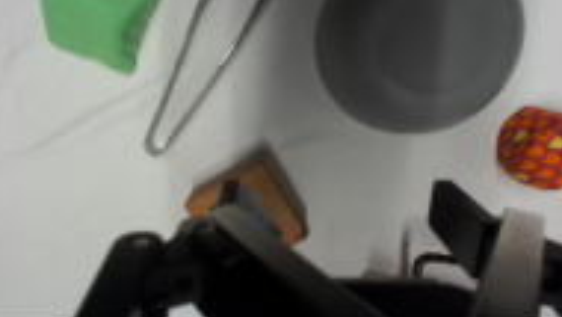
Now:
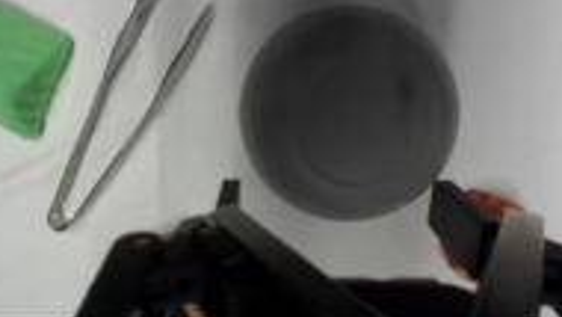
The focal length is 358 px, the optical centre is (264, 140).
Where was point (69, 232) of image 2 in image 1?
[162, 158]
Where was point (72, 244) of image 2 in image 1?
[163, 169]
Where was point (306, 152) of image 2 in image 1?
[388, 66]
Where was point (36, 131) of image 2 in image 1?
[131, 66]
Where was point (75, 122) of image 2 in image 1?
[164, 57]
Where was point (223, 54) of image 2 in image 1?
out of view
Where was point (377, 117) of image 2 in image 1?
[453, 31]
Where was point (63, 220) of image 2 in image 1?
[154, 148]
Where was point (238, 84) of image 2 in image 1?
[314, 16]
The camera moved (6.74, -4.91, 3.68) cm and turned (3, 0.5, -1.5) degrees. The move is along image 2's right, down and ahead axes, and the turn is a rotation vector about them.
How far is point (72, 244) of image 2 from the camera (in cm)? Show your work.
Same point in image 1: (163, 169)
Lens distortion: small
With the camera's turn undone = (163, 169) rotated by (-3, -0.5, 1.5) degrees = (158, 185)
Shift in x = 158 - 72 = 86 px
Pixels from centre = 158 - 264 = -106 px
Depth = (focal length * move right - pixels from centre * move ahead) / shift = (358 * 6.74 - (-106) * 3.68) / 86 = (2412.92 - (-390.08)) / 86 = 2803 / 86 = 32.6 cm
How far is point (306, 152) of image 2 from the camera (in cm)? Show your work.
Same point in image 1: (388, 66)
Lens distortion: small
With the camera's turn undone = (388, 66) rotated by (-3, -0.5, 1.5) degrees = (385, 89)
Shift in x = 385 - 306 = 79 px
Pixels from centre = 385 - 264 = 121 px
Depth = (focal length * move right - pixels from centre * move ahead) / shift = (358 * 6.74 - 121 * 3.68) / 79 = (2412.92 - 445.28) / 79 = 1967.64 / 79 = 24.9 cm
